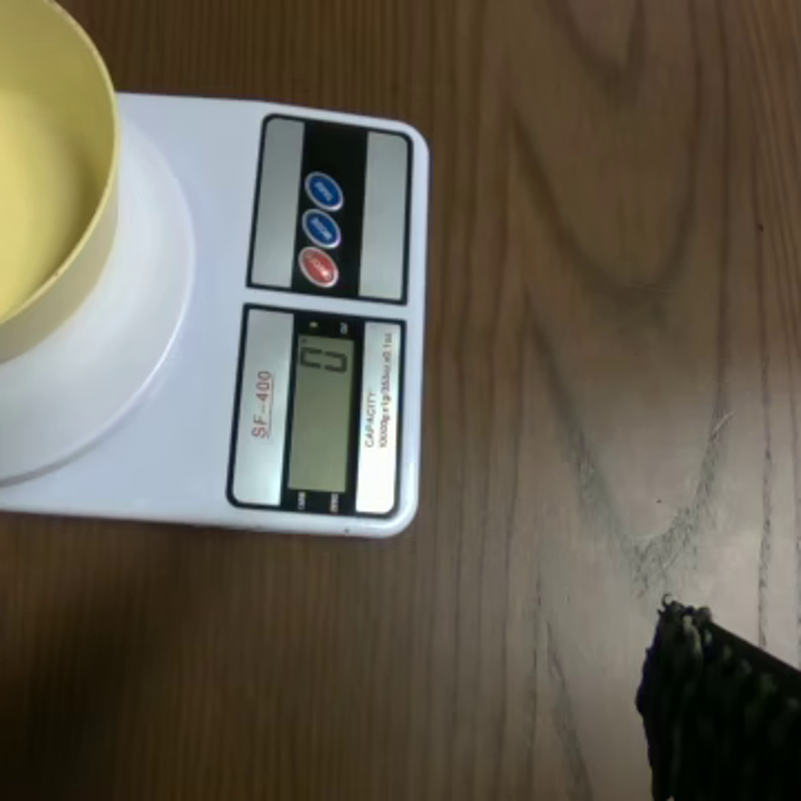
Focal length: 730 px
Prompt: Estimate the straight-line distance from the gripper tips to the white scale near (212, 408).
(A) 209 millimeters
(B) 296 millimeters
(C) 148 millimeters
Response: C

Prompt: What advance is still needed to bring the fingertips level with the display near (321, 426)?
(A) 140 millimeters
(B) 82 millimeters
(C) 239 millimeters
(D) 48 millimeters
Response: A

Prompt: Which direction and how far sideways to align the fingertips with the display near (321, 426)?
Response: 3 millimeters right

